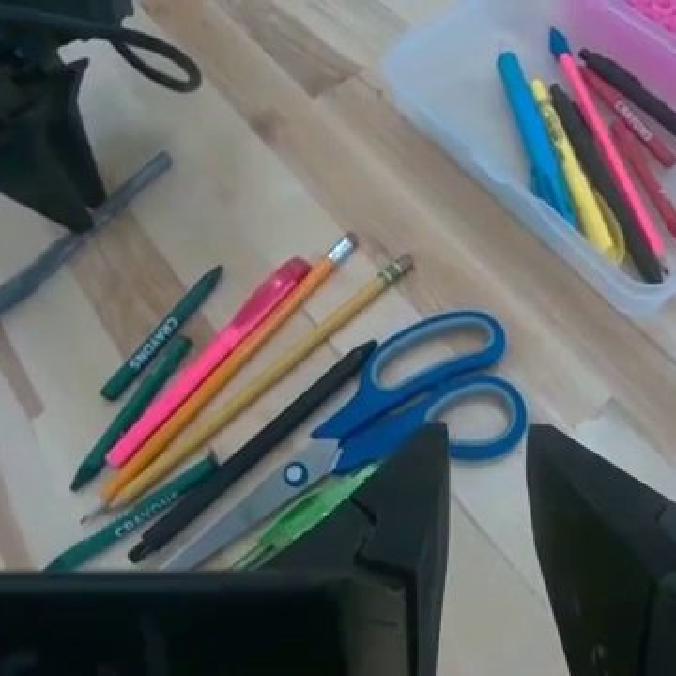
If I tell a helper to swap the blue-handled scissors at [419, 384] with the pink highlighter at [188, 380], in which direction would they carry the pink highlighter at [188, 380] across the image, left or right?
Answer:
right
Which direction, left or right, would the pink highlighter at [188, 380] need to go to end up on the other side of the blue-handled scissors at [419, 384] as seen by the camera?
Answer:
right
